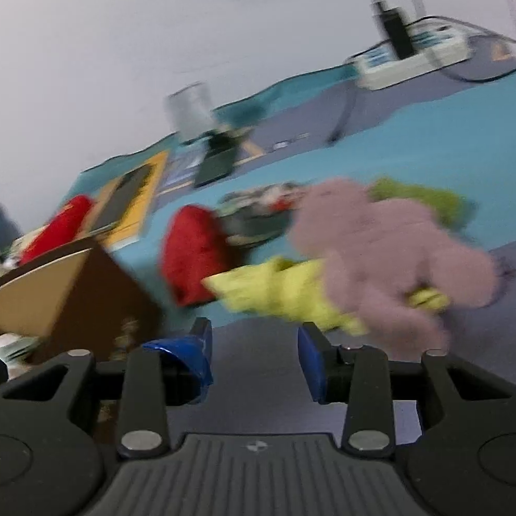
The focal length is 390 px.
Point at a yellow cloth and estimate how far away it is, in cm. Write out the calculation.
Pixel: (283, 287)
Opposite edges: (282, 317), (293, 261)
Size in the image = √((293 − 282)² + (317 − 261)²) = 57 px
Physical size ≈ 4.4 cm
Distance from the camera = focal length × physical size / size in the image = 390 × 4.4 / 57 = 30.1 cm
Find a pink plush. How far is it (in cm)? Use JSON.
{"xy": [384, 249], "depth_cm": 24.7}
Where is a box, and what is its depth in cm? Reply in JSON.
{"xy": [72, 297], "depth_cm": 29.4}
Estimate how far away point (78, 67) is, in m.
0.627
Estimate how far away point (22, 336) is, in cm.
45.4
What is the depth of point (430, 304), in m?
0.248
